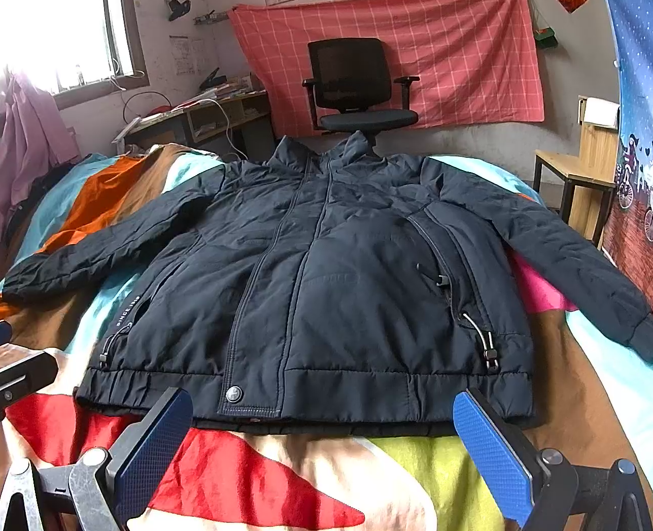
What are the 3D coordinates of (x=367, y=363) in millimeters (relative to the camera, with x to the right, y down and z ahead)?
(33, 79, 244)

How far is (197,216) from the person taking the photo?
553 millimetres

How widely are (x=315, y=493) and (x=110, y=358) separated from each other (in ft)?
0.829

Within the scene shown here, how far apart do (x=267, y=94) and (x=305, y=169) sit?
4.559ft

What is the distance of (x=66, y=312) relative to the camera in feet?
1.280

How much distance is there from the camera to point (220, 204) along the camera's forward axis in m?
0.569

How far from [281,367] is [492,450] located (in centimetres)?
19.9

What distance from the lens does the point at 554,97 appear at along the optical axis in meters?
1.493

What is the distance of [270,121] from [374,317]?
79.48 inches

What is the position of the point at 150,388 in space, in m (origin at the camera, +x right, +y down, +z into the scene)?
(-0.172, 0.114, 0.252)

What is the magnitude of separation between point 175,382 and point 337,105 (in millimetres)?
1833

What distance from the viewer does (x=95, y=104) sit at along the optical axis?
919mm

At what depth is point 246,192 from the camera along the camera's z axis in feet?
1.950

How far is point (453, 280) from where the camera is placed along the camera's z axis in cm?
29.3

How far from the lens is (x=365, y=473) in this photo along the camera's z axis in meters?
0.205

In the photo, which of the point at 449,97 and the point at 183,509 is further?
the point at 449,97

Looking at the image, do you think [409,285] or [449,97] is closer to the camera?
[409,285]

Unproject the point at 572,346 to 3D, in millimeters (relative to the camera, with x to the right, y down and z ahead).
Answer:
(273, 81, 260)

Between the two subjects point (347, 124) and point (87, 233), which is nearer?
point (87, 233)

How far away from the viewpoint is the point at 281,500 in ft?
0.618

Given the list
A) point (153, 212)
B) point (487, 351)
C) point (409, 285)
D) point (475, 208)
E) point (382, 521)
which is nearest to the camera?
point (382, 521)

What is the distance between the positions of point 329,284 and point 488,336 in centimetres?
15.8

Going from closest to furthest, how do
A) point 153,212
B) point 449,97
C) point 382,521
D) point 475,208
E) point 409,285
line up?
1. point 382,521
2. point 409,285
3. point 475,208
4. point 153,212
5. point 449,97
